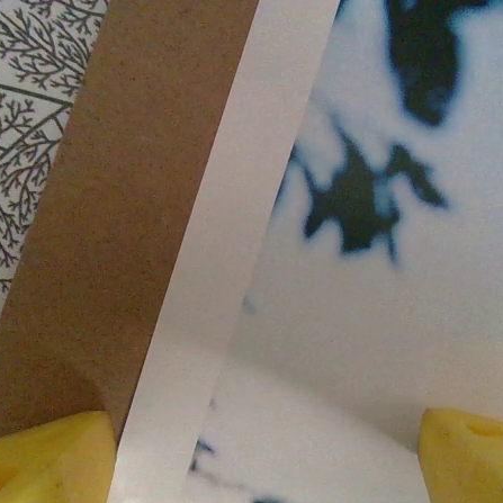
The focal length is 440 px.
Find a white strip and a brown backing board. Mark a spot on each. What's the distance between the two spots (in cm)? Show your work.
White strip: at (290, 30), depth ≈ 9.2 cm
Brown backing board: at (75, 329), depth ≈ 9.0 cm
Offset in the image plane ≈ 7.7 cm
Depth offset = 9.2 − 9.0 = 0.2 cm
Distance = √(offset in the image plane² + depth offset²) = √(7.7² + 0.2²) = 7.7 cm
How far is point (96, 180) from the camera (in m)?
0.088
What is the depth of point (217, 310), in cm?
9.4
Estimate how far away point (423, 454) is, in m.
0.093
